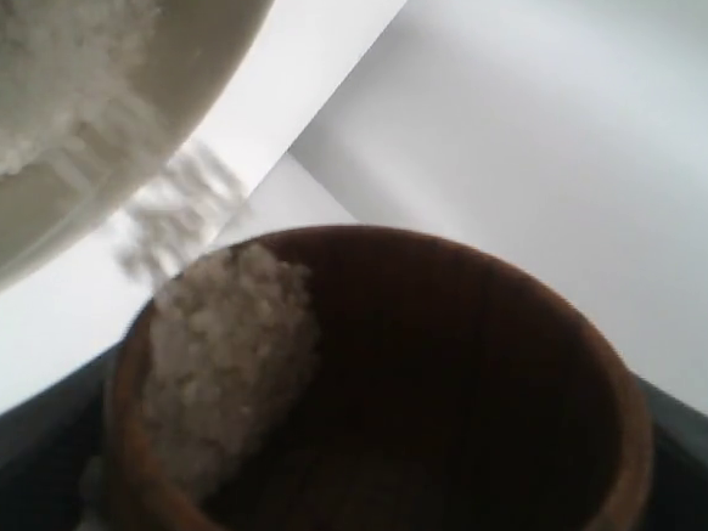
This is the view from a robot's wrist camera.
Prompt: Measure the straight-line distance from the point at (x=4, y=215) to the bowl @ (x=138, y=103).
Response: 3.4 centimetres

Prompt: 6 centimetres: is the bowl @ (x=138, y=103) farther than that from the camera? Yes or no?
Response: yes

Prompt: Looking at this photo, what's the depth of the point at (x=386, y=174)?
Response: 39.6 centimetres

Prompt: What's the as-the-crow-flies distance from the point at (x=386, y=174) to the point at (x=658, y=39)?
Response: 19.4 centimetres

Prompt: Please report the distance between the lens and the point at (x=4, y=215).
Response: 11.3 centimetres

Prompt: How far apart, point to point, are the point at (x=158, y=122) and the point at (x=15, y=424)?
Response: 7.3 centimetres

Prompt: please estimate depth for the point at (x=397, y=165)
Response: 39.7 centimetres

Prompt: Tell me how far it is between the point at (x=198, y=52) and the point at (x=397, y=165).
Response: 27.9 centimetres

